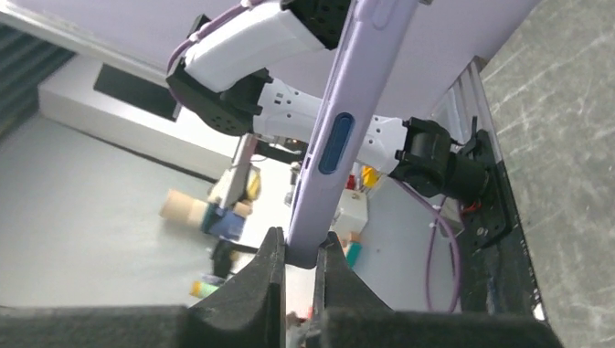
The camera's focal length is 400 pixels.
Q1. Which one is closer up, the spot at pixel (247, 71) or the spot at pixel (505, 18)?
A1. spot at pixel (247, 71)

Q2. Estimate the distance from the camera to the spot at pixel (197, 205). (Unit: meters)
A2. 3.10

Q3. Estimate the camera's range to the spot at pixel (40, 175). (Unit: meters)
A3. 3.00

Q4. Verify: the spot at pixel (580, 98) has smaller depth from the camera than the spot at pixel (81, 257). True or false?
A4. true

